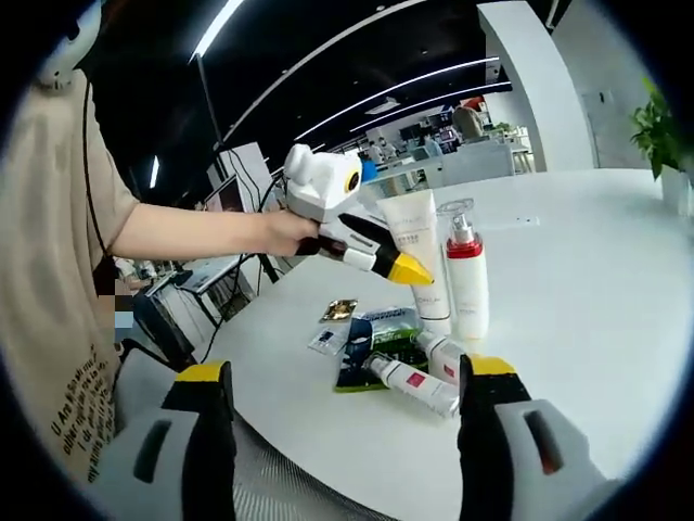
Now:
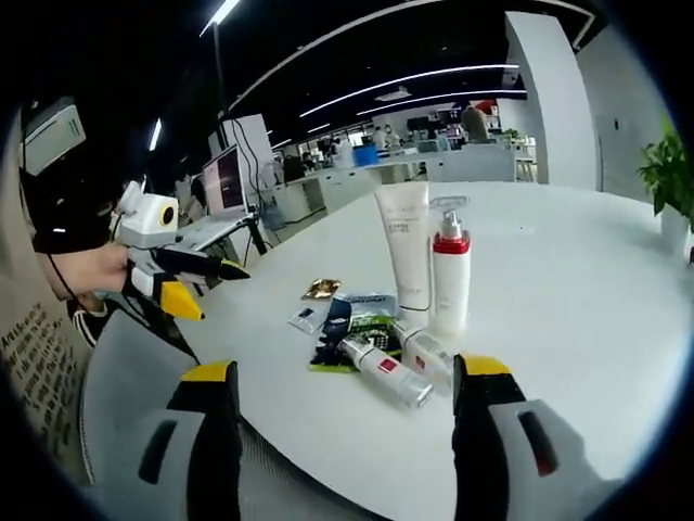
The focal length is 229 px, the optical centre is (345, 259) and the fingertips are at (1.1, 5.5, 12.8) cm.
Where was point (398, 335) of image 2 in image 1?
[423, 347]
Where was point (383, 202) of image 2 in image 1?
[389, 216]
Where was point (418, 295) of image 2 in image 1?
[437, 304]
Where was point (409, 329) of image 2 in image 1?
[433, 339]
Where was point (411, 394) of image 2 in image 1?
[444, 405]
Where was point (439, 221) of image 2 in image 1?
[449, 227]
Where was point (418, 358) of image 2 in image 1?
[446, 368]
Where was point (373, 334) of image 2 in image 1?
[397, 350]
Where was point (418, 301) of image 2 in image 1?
[437, 310]
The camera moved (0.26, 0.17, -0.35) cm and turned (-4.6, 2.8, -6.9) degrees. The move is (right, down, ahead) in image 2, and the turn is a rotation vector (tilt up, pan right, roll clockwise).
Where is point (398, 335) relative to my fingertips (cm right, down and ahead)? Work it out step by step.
Same point in image 1: (423, 347)
Lens distortion: small
Corrected for the turn = (423, 347) rotated by (4.6, -2.8, 6.9) degrees = (399, 333)
Disparity in y = 333 - 335 = -2 px, too small to triangulate
Estimated depth ≈ 26.1 cm
Right of the camera ≈ 6.4 cm
Down from the camera ≈ 9.3 cm
Offset = (right, down, depth) - fingertips = (6.4, 9.3, 26.1) - (1.1, 5.5, 12.8) = (5.3, 3.8, 13.3) cm
Would the fingertips close on that exact spot? no
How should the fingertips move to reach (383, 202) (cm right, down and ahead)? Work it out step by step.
Same point in image 1: (389, 216)
Lens distortion: small
Corrected for the turn = (389, 216) rotated by (4.6, -2.8, 6.9) degrees = (384, 202)
Disparity in x = 384 - 383 = 1 px, too small to triangulate
Estimated depth ≈ 23.7 cm
Right of the camera ≈ 4.0 cm
Down from the camera ≈ -6.1 cm
Offset = (right, down, depth) - fingertips = (4.0, -6.1, 23.7) - (1.1, 5.5, 12.8) = (2.9, -11.6, 10.9) cm
Would the fingertips close on that exact spot? no
